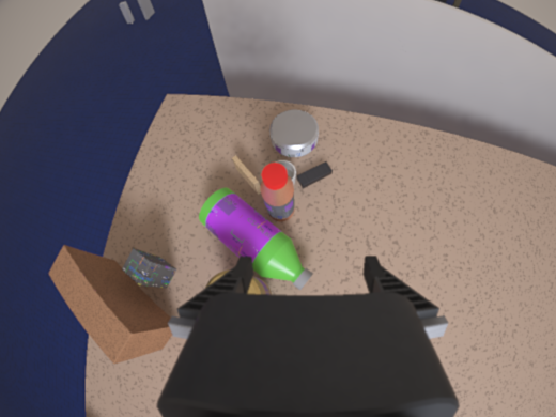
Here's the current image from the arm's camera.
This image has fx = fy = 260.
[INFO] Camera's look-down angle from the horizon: 71 deg
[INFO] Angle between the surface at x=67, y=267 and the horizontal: 0 deg
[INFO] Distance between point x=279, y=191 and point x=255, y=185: 9cm
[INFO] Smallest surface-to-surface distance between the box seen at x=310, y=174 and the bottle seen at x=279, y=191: 3cm
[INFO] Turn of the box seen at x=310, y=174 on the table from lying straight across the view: 28 deg
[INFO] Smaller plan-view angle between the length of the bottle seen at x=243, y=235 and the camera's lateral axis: 40 deg
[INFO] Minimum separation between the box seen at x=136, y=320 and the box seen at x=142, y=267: 3cm
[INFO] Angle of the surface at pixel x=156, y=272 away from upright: 0 deg
